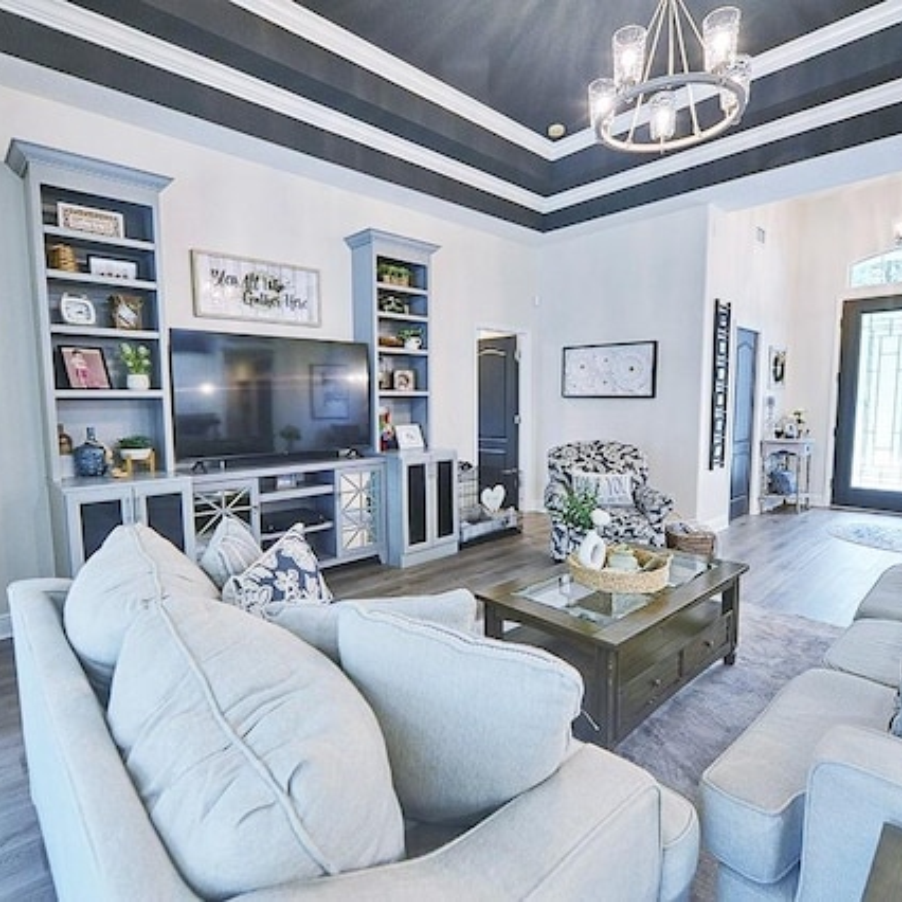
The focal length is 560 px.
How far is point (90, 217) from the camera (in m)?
3.12
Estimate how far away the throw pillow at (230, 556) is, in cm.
168.4
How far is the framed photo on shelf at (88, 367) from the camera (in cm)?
318.0
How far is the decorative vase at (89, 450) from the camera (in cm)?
310.2
